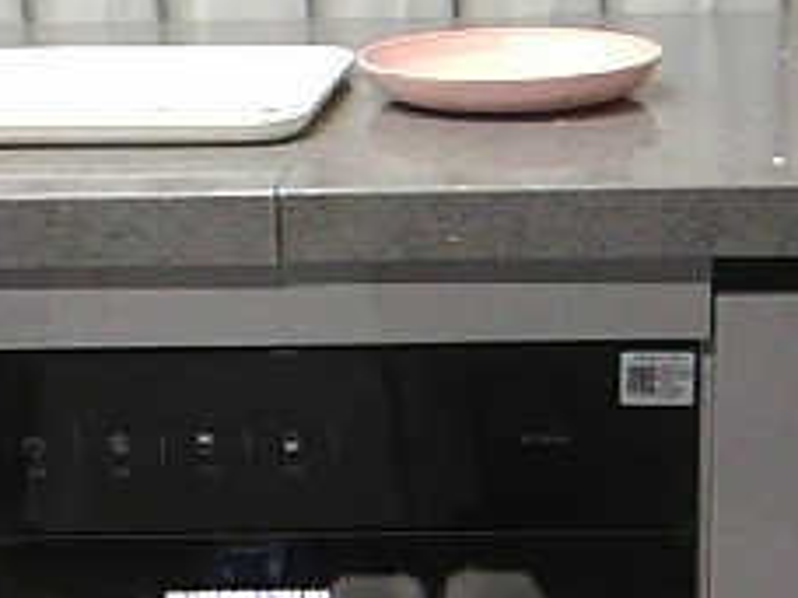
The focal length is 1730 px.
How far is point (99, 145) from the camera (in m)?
1.022
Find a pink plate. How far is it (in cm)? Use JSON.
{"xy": [425, 78], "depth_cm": 105.7}
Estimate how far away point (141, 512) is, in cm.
97.2
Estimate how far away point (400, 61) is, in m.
1.177
